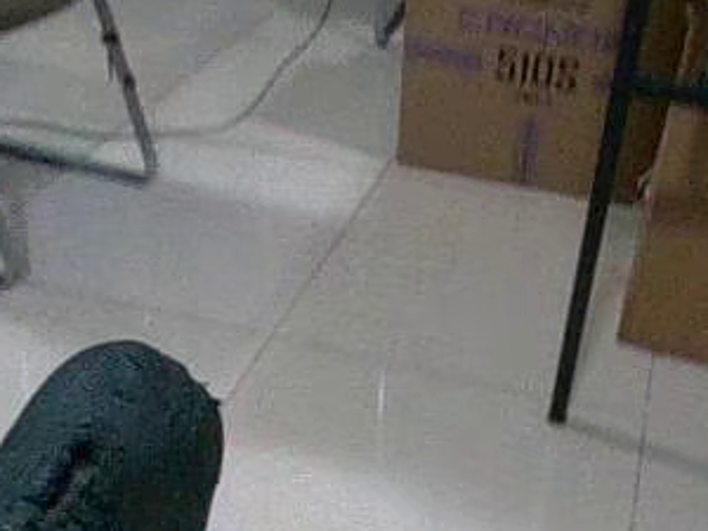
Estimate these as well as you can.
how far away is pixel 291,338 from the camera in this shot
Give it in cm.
137.4 centimetres
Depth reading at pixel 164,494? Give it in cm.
8.5 centimetres
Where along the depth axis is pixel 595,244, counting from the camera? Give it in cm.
109.3 centimetres
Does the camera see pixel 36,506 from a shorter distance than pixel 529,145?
yes
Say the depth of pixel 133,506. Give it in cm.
7.9 centimetres
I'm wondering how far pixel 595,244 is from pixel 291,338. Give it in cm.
47.9 centimetres
